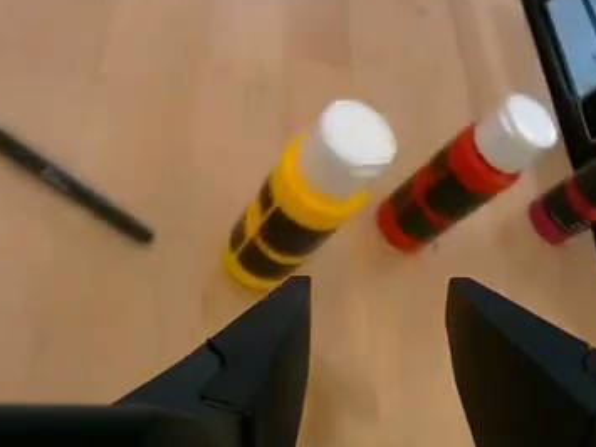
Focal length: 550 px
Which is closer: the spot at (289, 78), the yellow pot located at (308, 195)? the yellow pot located at (308, 195)
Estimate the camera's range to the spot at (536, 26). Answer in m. 0.469 m
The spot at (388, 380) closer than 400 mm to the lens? yes
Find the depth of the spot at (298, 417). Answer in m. 0.090 m
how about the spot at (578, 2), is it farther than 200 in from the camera no
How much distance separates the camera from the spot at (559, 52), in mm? 458 mm
